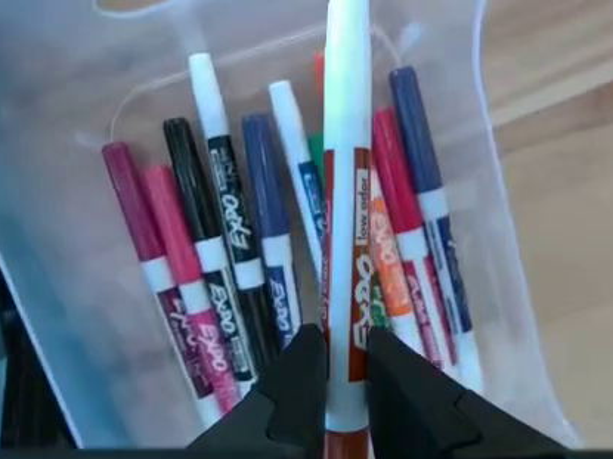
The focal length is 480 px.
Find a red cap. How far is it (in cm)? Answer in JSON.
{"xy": [386, 139], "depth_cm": 17.7}
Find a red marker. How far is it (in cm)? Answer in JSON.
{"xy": [160, 186], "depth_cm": 18.5}
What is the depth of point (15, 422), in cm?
16.5
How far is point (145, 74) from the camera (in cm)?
18.8
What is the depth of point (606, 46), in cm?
18.4
